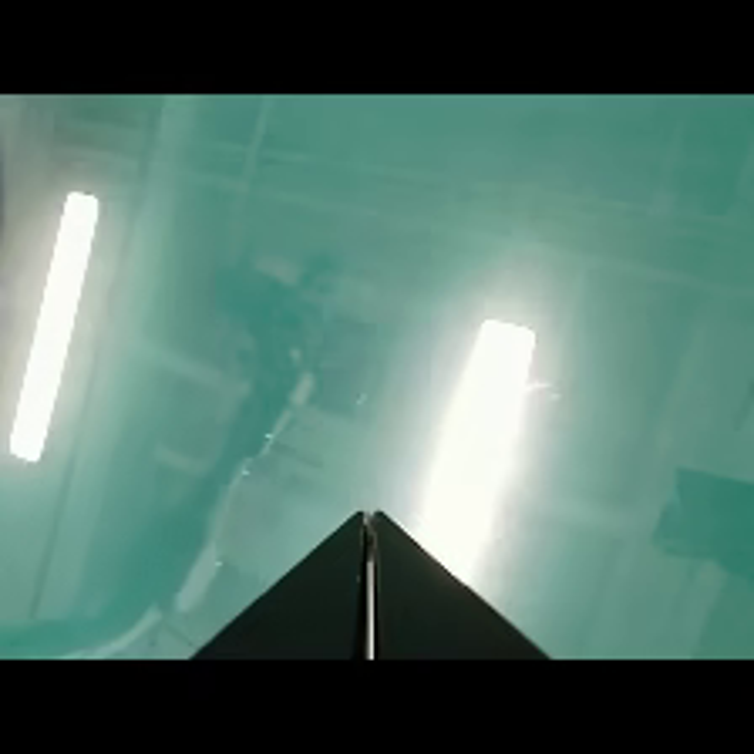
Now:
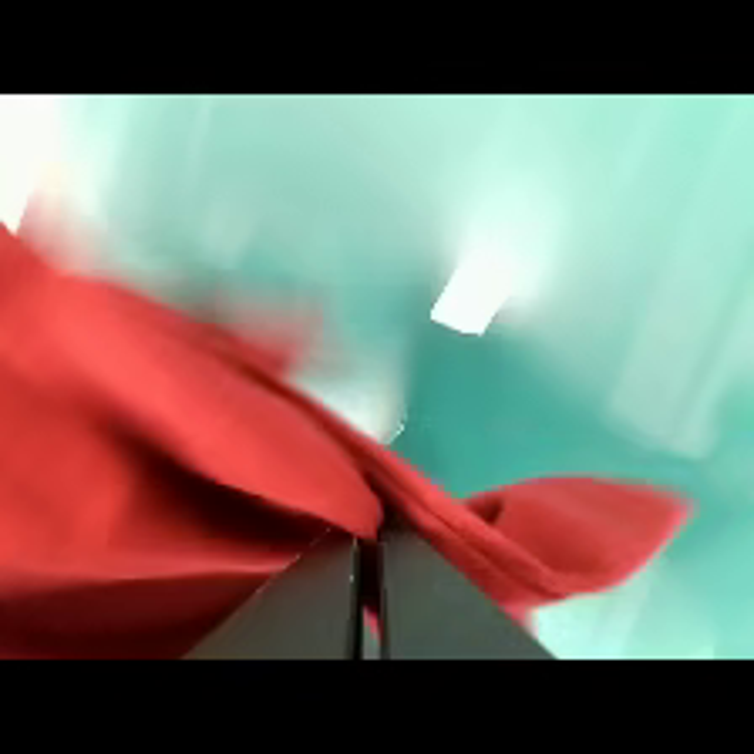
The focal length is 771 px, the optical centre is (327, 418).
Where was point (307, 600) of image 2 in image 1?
on the gripper
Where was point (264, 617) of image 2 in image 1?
on the gripper
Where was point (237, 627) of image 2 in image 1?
on the gripper
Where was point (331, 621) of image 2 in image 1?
on the gripper
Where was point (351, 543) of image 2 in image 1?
on the gripper
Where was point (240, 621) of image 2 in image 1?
on the gripper
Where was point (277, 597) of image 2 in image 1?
on the gripper
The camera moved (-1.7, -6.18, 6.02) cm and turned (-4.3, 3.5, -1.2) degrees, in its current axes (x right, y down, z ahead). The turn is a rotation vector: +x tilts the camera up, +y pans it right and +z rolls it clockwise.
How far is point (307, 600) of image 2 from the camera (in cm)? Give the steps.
Match in image 1: it moves with the camera, so can't triangulate
Depth: about 12.1 cm
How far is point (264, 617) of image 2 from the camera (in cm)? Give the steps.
Match in image 1: it moves with the camera, so can't triangulate
Depth: about 11.5 cm
